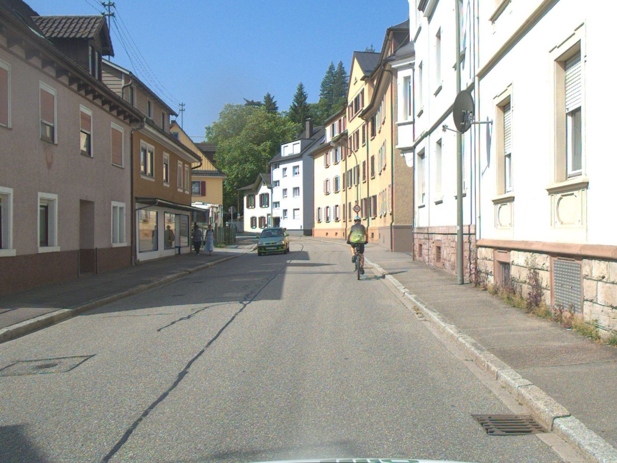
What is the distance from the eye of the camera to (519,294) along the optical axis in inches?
416

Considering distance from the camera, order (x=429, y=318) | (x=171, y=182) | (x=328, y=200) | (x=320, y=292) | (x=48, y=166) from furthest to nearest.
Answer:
(x=328, y=200) → (x=171, y=182) → (x=48, y=166) → (x=320, y=292) → (x=429, y=318)

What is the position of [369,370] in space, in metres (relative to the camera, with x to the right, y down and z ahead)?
(0.67, 1.45, 6.79)

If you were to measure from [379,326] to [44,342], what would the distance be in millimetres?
5023

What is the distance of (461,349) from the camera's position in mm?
7876

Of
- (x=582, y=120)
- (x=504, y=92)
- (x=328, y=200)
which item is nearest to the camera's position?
(x=582, y=120)

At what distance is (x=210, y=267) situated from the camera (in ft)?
85.5

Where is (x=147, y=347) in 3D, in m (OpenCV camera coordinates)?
(-2.09, 1.44, 8.18)

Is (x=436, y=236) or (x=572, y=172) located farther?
(x=436, y=236)

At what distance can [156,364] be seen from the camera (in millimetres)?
7147

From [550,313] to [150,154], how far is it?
21633 millimetres

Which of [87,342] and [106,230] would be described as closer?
[87,342]

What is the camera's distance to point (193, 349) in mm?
7913

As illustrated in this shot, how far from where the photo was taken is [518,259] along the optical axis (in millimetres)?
10937

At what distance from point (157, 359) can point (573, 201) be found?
588 centimetres

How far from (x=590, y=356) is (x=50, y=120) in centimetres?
1463

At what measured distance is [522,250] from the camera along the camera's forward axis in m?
10.7

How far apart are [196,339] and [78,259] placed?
11029 millimetres

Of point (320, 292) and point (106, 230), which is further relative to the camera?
point (106, 230)

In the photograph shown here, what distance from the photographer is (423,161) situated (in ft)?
78.1

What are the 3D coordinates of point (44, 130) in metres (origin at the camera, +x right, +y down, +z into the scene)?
(-6.92, -2.52, 16.62)

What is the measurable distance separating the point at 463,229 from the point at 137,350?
8944mm

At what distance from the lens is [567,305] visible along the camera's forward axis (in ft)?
28.8
